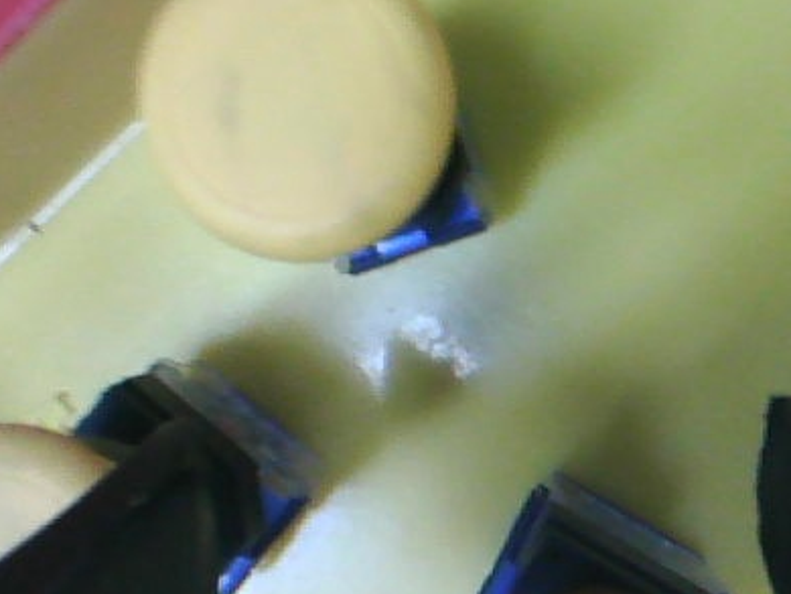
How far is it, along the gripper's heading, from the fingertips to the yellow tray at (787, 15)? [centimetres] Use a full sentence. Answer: Along where the gripper points, the separation between its tips and the yellow tray at (787, 15) is 9.3 cm.
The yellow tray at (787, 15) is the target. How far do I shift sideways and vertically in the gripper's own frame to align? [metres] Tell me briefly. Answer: Go 0.058 m to the right and 0.040 m up.
